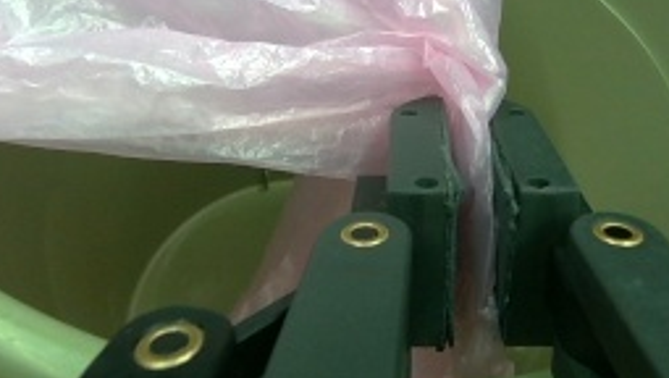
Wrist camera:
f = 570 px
Could you work out the distance between the surface at (310, 150) and the surface at (397, 24)?
Answer: 0.032 metres.
Camera distance of the surface at (573, 80)?
Answer: 0.201 metres.
Please report the distance between the lens and the surface at (397, 24).
Answer: 0.116 metres.
What's the distance from my viewpoint to the surface at (560, 174)?
Answer: 0.078 metres.
How far is it from the surface at (428, 227) over to the surface at (573, 80)?
Answer: 0.152 metres.
